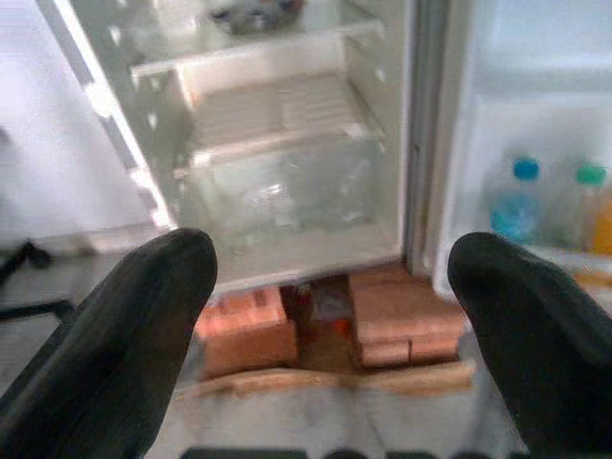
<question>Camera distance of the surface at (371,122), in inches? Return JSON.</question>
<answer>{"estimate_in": 26.7}</answer>
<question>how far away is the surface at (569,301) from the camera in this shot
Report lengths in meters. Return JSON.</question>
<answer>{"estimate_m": 0.065}</answer>
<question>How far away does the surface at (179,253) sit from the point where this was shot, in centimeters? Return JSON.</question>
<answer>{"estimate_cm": 8.1}</answer>
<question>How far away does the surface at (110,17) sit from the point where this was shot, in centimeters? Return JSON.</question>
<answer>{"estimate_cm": 52.0}</answer>
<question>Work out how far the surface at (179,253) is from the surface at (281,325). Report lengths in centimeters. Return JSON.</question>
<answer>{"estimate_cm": 83.8}</answer>
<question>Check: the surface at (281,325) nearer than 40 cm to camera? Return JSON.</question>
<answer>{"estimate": false}</answer>
